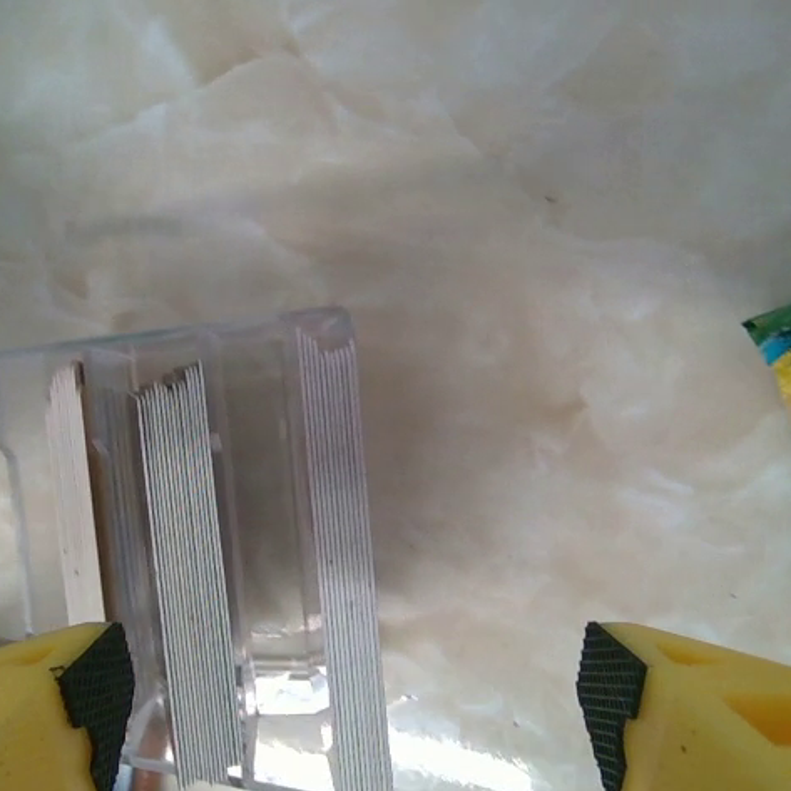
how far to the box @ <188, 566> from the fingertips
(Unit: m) 0.054
